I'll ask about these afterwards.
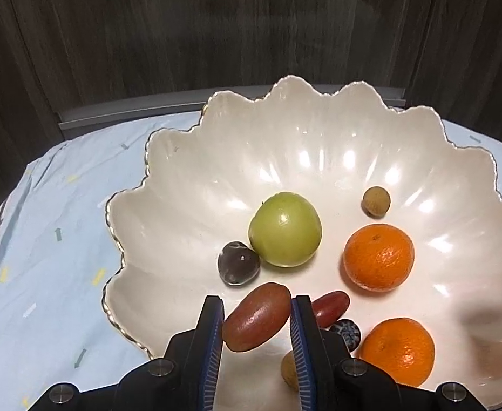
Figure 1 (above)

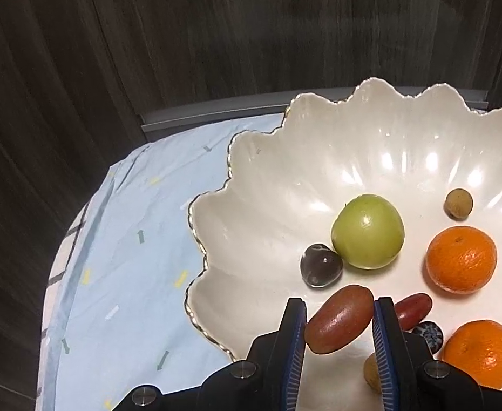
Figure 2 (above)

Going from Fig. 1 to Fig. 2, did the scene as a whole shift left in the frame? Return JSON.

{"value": "no"}

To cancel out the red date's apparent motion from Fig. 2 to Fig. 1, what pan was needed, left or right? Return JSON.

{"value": "left"}

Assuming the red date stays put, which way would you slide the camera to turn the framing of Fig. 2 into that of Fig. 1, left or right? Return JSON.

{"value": "right"}

